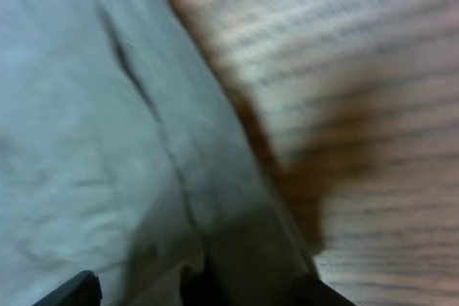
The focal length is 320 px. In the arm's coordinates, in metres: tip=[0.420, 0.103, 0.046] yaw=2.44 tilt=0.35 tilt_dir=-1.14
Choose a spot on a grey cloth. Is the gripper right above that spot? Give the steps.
Grey cloth: pixel (73, 166)
Spot straight below the gripper: (228, 224)
Offset right in the picture ≈ -0.086 m
Offset up in the picture ≈ 0.016 m
Picture right, in the arm's axes = (cos(yaw), sin(yaw)) = (cos(2.44), sin(2.44)) = (-0.764, 0.645)
Picture up, in the arm's axes = (-sin(yaw), cos(yaw)) = (-0.645, -0.764)
Move = offset right × picture right + offset up × picture up = -0.086 × (-0.764, 0.645) + 0.016 × (-0.645, -0.764) = (0.055, -0.068) m
Target = tip + move = (0.420, 0.103) + (0.055, -0.068) = (0.475, 0.035) m
Distance to move = √(0.055² + (-0.068)²) = 0.087 m
Lined up (within 0.02 m)? 0.087 ≥ 0.02, so no
